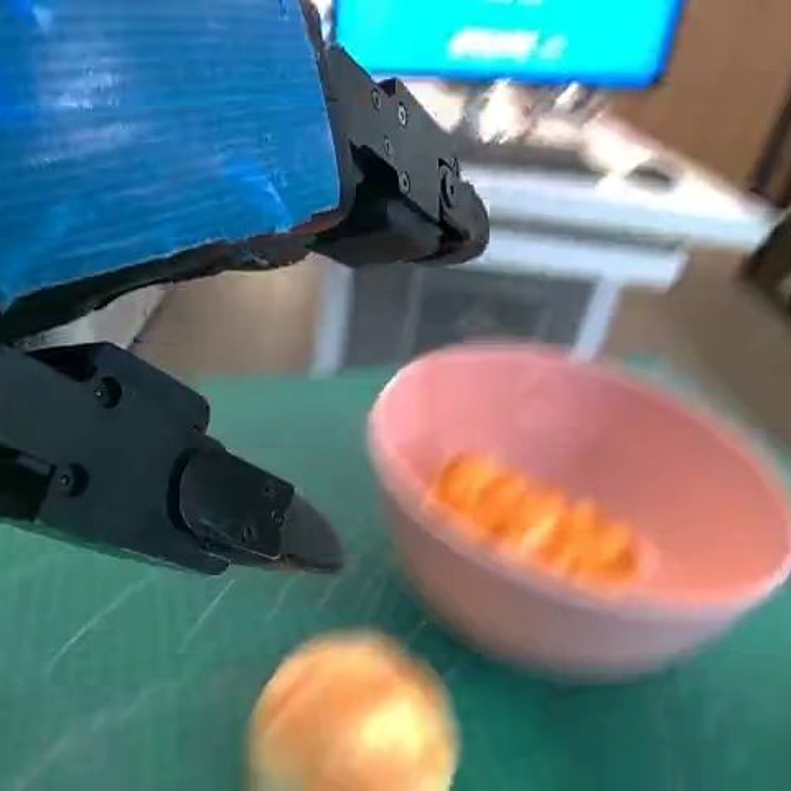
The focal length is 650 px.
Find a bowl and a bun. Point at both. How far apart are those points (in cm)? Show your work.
Bowl: pixel (655, 470), depth ≈ 35.2 cm
Bun: pixel (355, 719), depth ≈ 21.6 cm
Gap across the image ≈ 17.8 cm
Depth gap = 35.2 - 21.6 = 13.6 cm
Total distance = √(gap across the image² + depth gap²) = √(17.8² + 13.6²) = 22.4 cm
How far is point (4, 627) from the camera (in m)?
0.286
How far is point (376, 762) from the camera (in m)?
0.211
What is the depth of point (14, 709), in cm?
25.6
